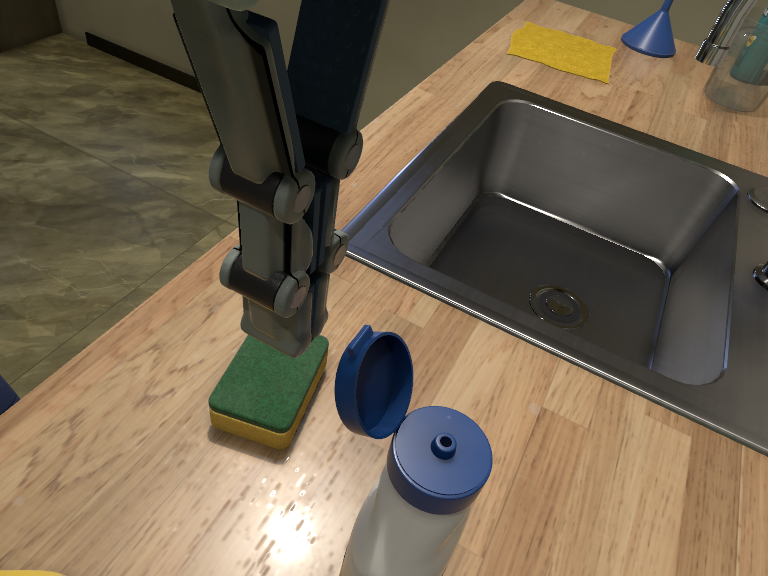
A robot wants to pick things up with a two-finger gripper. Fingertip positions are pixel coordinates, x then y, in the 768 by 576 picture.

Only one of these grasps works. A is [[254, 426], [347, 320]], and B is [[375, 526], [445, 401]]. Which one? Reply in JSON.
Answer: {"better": "B", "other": "slips"}

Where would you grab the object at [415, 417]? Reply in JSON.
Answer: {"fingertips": [[376, 523], [452, 406]]}

